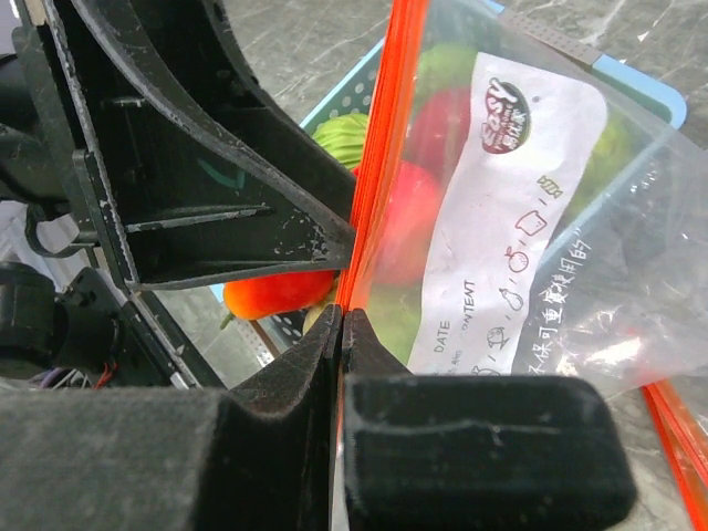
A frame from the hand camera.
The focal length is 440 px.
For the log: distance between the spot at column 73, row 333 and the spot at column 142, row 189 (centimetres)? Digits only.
33.3
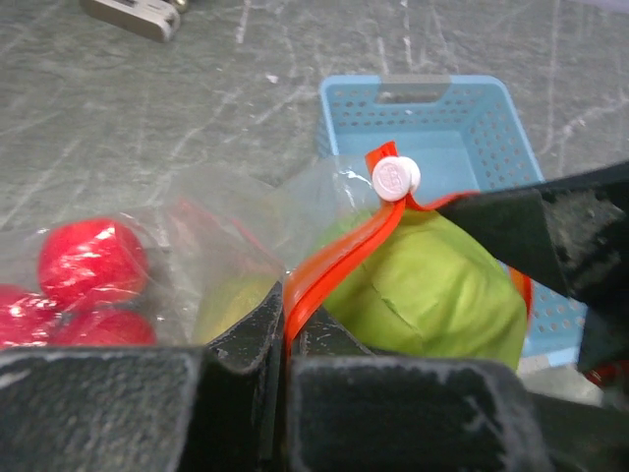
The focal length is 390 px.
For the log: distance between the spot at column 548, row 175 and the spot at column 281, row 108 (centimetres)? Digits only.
35.1
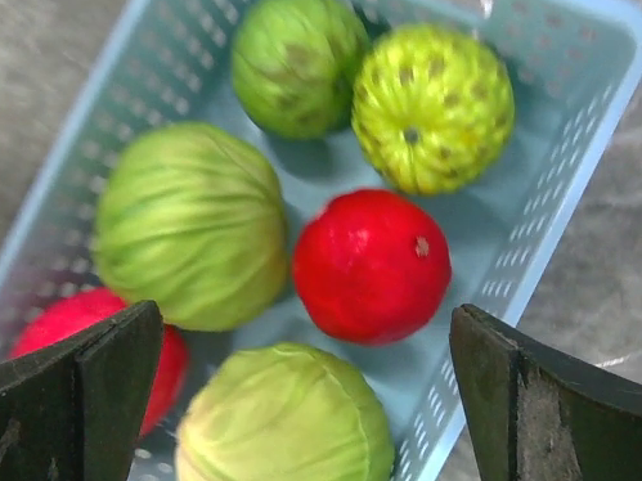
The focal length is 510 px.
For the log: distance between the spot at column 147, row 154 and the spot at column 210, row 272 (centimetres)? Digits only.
5.6
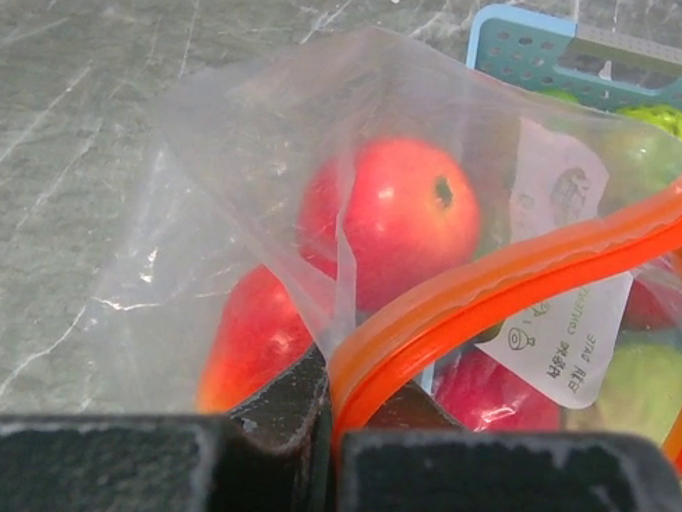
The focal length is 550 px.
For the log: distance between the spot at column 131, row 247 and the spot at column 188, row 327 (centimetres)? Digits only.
6.4
